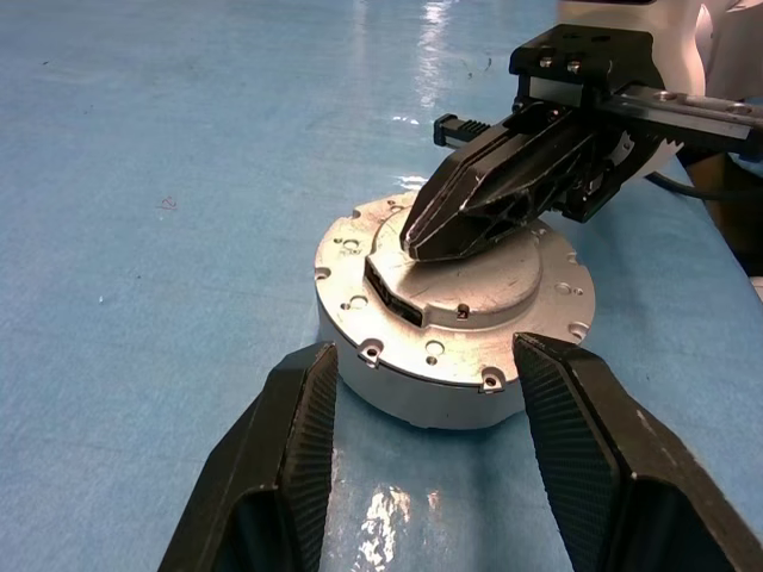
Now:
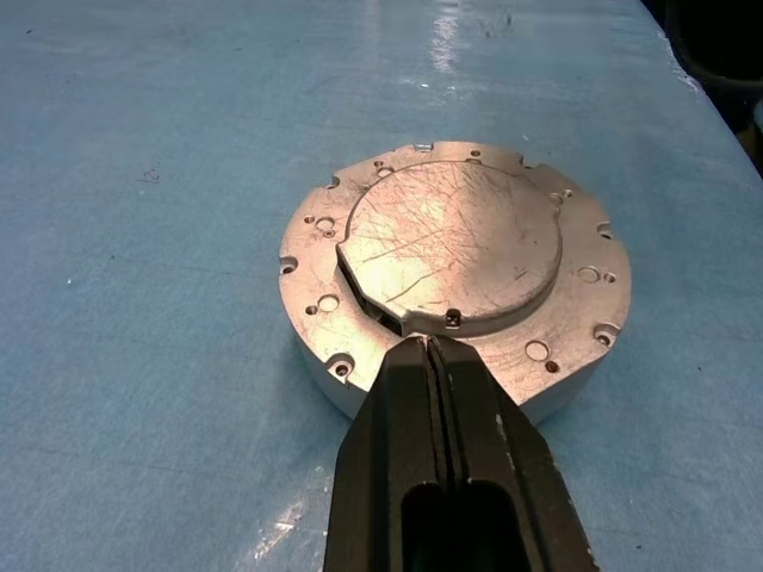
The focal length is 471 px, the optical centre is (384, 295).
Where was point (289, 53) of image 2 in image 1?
[289, 88]
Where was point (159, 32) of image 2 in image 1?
[168, 65]
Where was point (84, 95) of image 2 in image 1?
[101, 125]
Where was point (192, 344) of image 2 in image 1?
[214, 356]
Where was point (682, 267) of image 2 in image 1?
[636, 291]
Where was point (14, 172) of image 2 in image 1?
[43, 197]
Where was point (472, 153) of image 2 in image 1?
hidden
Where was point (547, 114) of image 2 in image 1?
hidden
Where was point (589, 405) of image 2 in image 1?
hidden
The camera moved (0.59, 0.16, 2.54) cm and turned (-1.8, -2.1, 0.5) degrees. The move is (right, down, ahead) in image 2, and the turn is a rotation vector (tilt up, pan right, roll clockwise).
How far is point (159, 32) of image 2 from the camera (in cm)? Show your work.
Same point in image 1: (168, 65)
Lens distortion: too large to triangulate
Depth by eye ≈ 31.5 cm
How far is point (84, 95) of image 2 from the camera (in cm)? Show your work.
Same point in image 1: (101, 125)
Lens distortion: too large to triangulate
Depth by eye ≈ 25.8 cm
